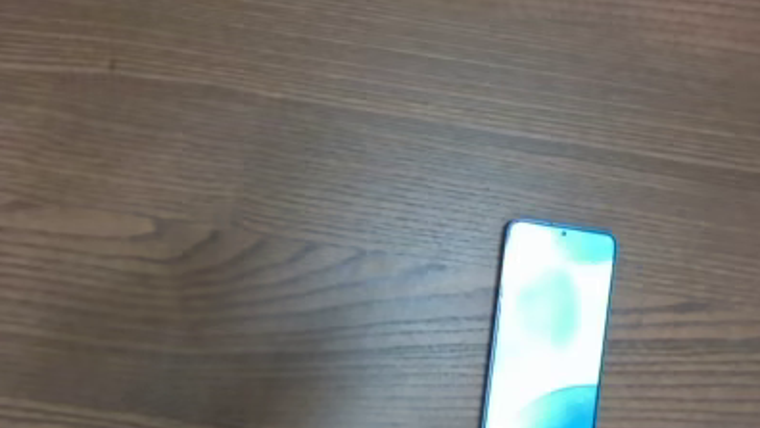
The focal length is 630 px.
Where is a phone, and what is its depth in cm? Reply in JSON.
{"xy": [555, 273], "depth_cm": 40.8}
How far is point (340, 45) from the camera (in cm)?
40.4
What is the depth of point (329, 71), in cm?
40.3
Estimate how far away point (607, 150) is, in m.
0.421
